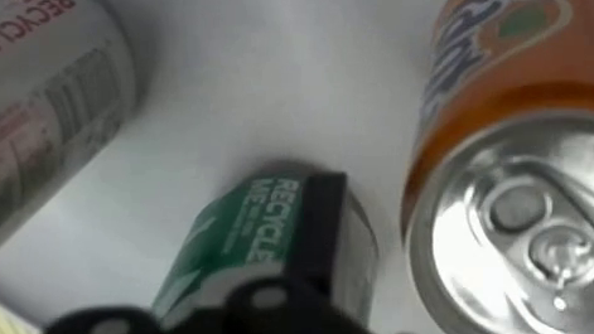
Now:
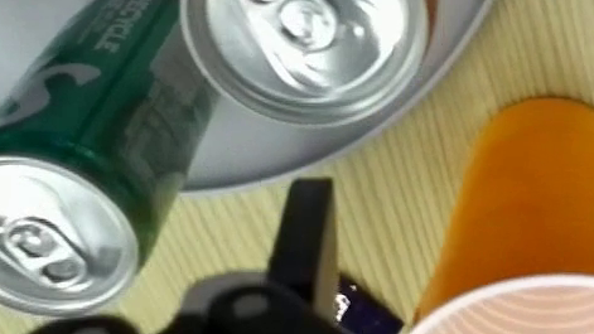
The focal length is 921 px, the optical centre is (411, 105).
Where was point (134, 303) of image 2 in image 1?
out of view
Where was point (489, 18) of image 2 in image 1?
out of view
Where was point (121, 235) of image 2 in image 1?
out of view
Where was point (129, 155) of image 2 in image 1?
out of view
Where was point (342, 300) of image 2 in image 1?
out of view
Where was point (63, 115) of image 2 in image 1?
out of view
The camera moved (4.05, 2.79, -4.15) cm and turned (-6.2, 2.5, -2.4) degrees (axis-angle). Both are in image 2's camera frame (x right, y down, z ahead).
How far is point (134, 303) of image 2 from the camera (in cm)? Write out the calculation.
Same point in image 1: out of view, so can't triangulate
Estimated depth ≈ 39.0 cm
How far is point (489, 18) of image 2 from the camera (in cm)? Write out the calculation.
Same point in image 1: out of view, so can't triangulate
Estimated depth ≈ 31.3 cm
